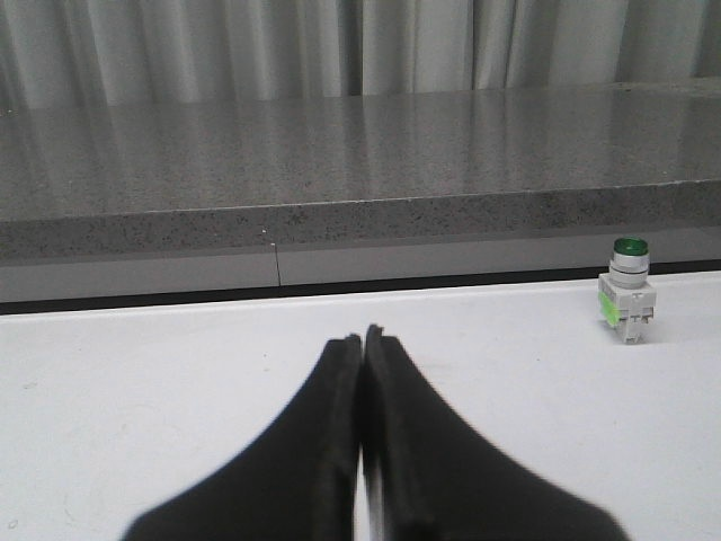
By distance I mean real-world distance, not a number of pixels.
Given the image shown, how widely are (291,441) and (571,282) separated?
0.51 m

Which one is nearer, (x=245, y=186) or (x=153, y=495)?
(x=153, y=495)

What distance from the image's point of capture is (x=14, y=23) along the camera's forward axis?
1007 millimetres

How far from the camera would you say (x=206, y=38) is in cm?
105.2

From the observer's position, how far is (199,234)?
1.671 ft

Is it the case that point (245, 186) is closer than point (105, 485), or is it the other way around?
point (105, 485)

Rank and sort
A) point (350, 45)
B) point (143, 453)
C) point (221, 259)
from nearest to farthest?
point (143, 453) → point (221, 259) → point (350, 45)

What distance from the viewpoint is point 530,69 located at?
3.602 ft

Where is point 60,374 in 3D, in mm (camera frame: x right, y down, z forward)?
(-239, 103, 443)

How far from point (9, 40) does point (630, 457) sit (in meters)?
1.19

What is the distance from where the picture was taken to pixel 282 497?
0.06 metres

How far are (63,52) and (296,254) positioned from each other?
0.84 m

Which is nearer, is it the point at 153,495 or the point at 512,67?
the point at 153,495

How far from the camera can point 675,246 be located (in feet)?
1.77

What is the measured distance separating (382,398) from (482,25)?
41.89 inches

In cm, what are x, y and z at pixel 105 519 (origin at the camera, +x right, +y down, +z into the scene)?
(-14.5, 15.5, 31.6)

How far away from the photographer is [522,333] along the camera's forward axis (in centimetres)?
46.6

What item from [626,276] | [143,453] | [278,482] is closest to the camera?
[278,482]

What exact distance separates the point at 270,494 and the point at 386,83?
1.08 meters

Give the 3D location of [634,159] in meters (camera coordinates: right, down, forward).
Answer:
(0.280, -0.088, 0.571)

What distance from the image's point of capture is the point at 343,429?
84 millimetres

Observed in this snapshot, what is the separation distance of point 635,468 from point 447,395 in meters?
0.12

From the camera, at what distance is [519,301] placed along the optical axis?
515mm
